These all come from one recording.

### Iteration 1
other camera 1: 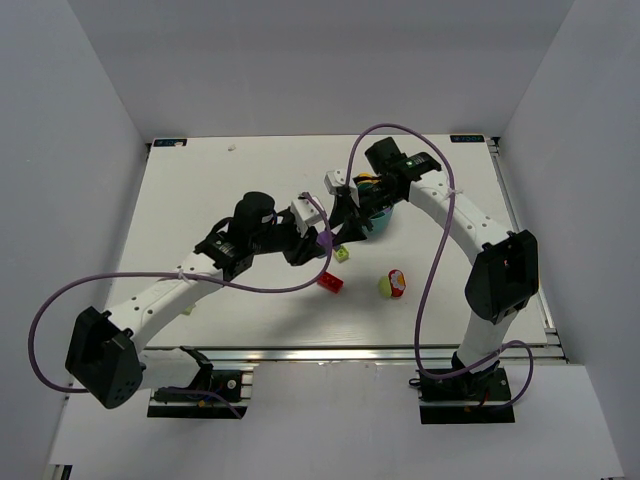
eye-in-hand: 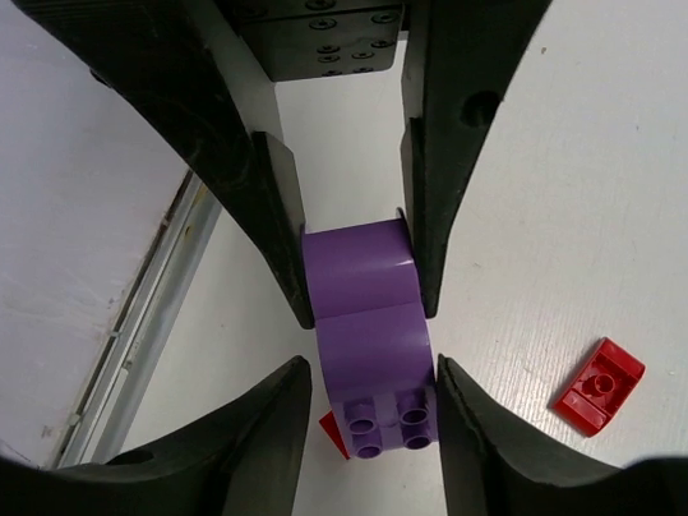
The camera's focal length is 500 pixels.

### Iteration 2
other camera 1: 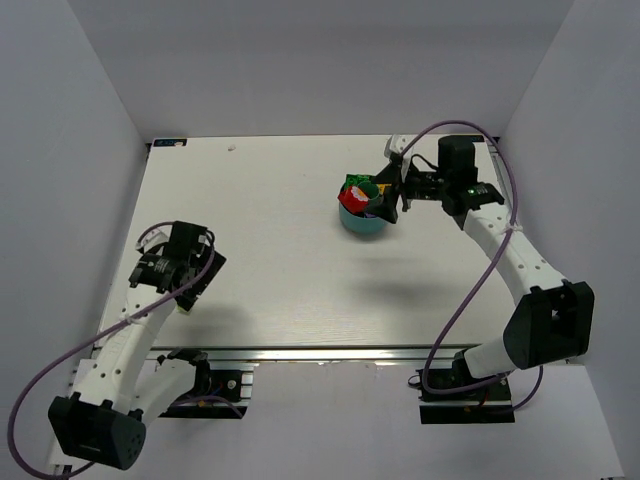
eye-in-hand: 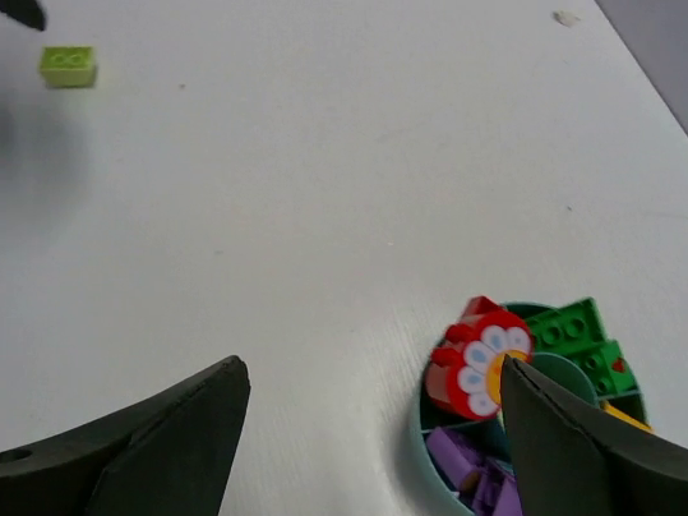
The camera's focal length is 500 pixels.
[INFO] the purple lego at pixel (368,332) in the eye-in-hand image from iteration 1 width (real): 1.3 inches
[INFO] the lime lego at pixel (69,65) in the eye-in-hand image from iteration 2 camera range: 19.2 inches
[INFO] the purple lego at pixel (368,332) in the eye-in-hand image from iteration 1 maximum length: 2.8 inches
